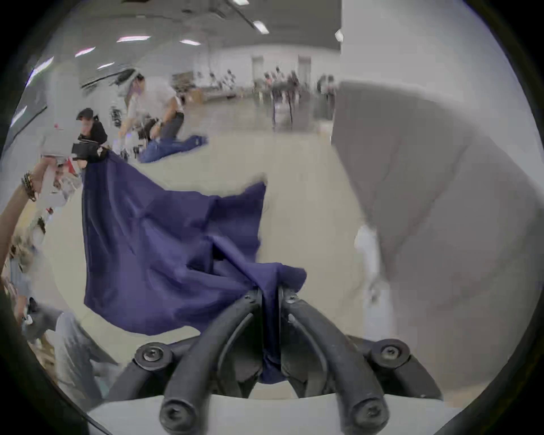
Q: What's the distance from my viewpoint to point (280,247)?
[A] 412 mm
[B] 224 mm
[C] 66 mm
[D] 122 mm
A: A
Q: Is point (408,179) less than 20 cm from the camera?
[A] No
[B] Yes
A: A
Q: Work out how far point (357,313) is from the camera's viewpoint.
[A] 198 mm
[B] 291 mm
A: B
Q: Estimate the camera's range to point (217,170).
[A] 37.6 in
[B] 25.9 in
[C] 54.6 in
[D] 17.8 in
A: B
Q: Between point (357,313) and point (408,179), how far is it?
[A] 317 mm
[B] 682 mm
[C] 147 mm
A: A
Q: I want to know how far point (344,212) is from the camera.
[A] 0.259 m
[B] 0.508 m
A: B
